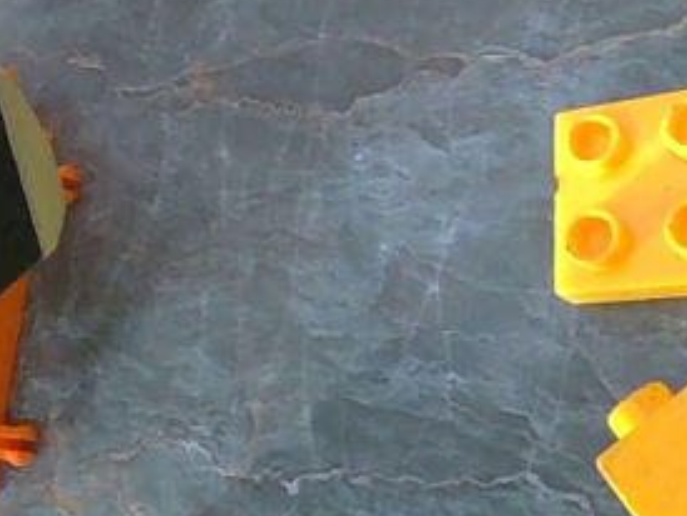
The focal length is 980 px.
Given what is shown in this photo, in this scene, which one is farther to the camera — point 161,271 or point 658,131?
point 161,271

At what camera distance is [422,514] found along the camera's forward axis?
17.3 centimetres

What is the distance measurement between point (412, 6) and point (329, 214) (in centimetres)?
4.6

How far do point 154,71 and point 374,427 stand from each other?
109 mm

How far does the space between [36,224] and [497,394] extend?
9.0 centimetres

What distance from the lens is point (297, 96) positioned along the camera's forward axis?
213mm

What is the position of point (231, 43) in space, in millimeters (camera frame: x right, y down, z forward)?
(-26, -49, 227)

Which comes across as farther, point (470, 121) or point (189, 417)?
point (189, 417)

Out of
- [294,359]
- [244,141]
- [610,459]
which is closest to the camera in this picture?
[610,459]

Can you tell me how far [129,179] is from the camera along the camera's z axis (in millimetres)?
236

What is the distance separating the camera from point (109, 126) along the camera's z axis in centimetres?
24.5

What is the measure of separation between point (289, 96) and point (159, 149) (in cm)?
3.8

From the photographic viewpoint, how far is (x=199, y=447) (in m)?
0.205

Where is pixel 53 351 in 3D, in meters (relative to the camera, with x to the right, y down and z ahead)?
(-0.070, 0.023, 0.237)

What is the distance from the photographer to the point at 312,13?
216mm

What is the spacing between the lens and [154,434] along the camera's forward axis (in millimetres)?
213

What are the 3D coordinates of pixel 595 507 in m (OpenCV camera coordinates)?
(0.041, 0.040, 0.157)

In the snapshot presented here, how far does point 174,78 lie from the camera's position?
23.6cm

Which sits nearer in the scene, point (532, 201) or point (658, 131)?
point (658, 131)

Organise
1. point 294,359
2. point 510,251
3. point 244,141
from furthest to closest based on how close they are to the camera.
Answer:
point 244,141 → point 294,359 → point 510,251

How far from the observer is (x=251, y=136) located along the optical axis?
0.712 feet

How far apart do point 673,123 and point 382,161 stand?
0.062 meters
